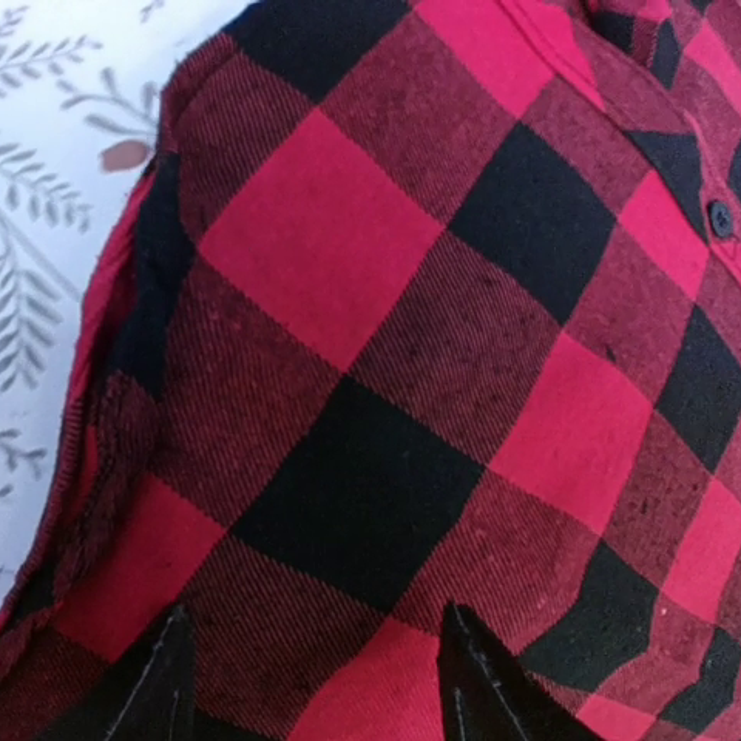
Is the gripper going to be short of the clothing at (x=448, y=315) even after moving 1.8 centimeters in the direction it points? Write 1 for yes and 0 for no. 1
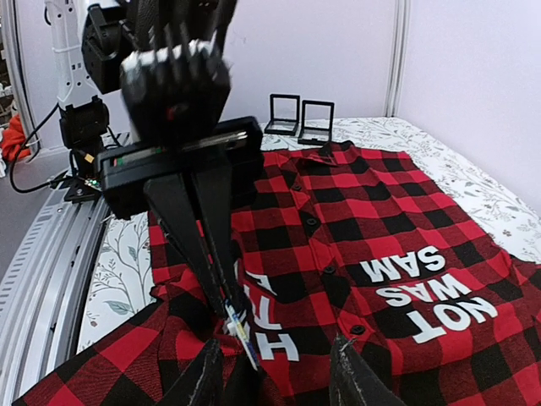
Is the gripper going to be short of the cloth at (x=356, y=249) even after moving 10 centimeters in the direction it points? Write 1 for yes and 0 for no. 1
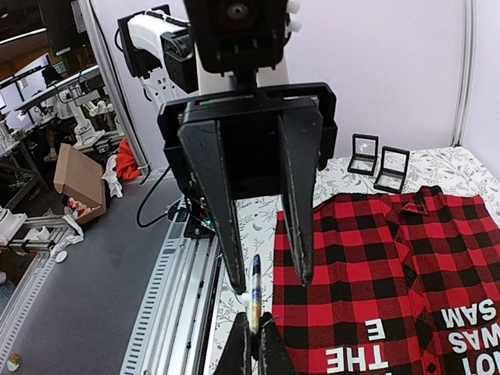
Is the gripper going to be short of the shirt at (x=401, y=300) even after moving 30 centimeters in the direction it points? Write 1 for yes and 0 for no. 0
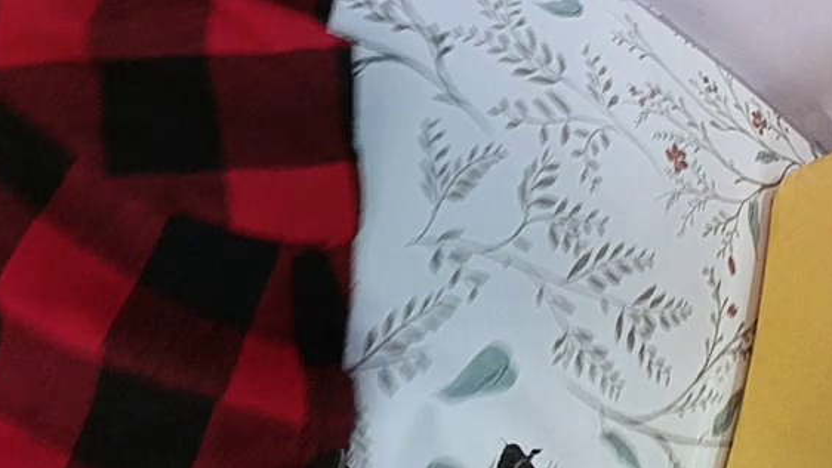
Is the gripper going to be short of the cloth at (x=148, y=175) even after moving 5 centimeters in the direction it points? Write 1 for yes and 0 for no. 1
